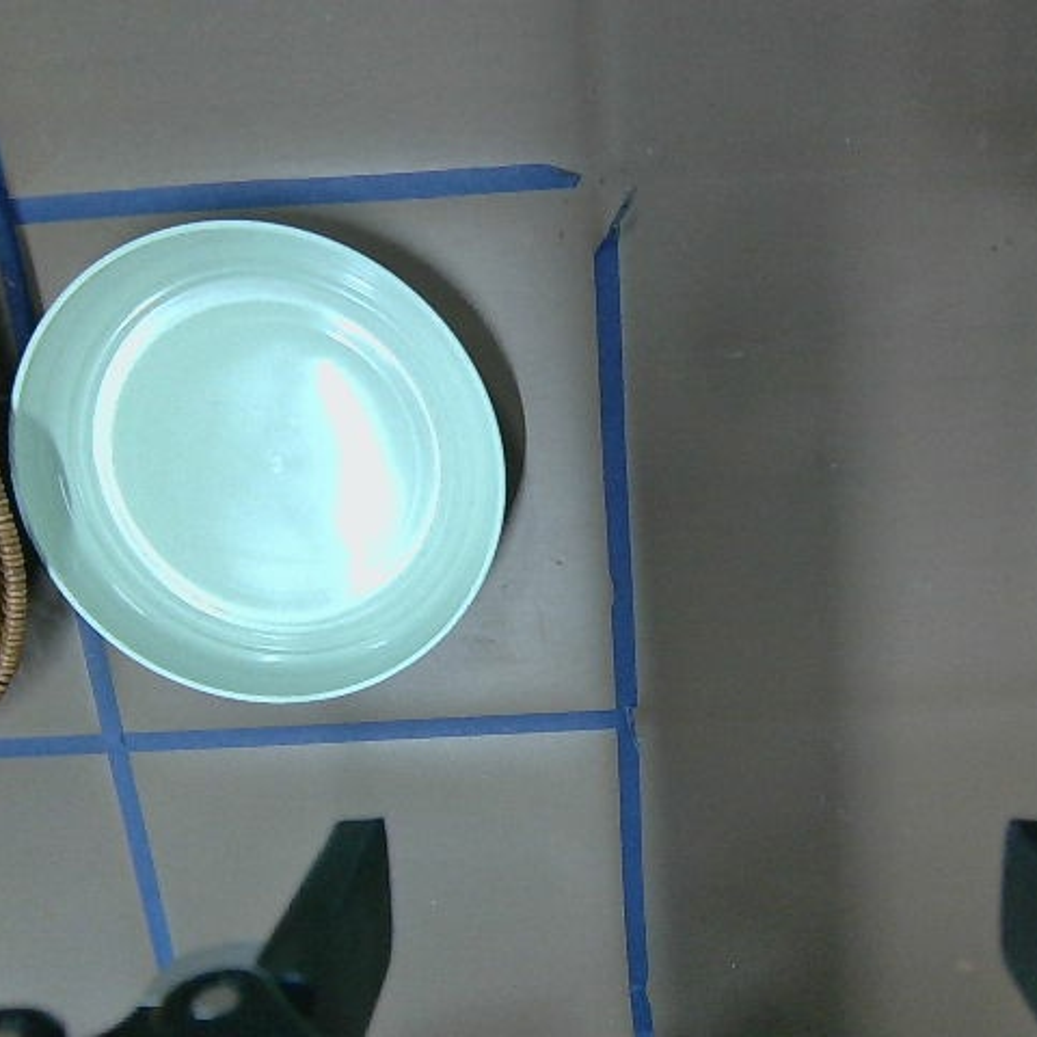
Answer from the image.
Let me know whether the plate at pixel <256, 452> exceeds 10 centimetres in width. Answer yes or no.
Yes
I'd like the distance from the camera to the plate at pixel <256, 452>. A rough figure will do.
42 centimetres
